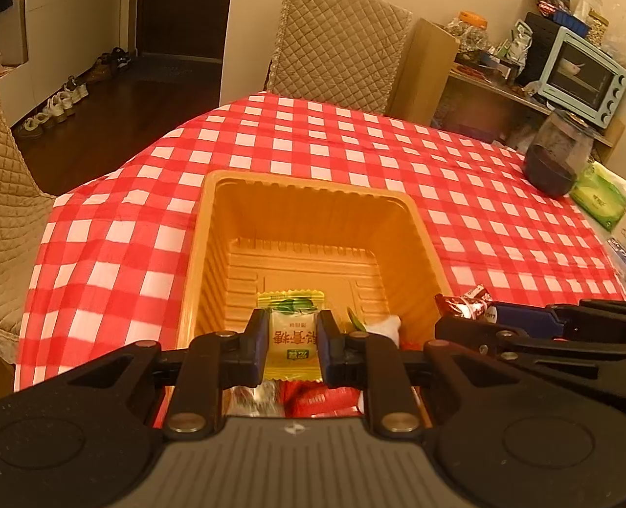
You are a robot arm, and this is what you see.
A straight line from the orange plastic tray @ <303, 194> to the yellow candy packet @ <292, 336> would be 9.2 in long.
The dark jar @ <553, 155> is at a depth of 23.0 in.
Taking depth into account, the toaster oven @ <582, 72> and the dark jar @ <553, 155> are 35.6 in apart.
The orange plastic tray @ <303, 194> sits 14.1 in from the camera.
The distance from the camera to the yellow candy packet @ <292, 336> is 5.7 in.
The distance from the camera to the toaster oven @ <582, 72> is 39.9 in.
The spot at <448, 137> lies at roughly 27.7 in from the camera.
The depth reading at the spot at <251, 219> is 14.3 in.
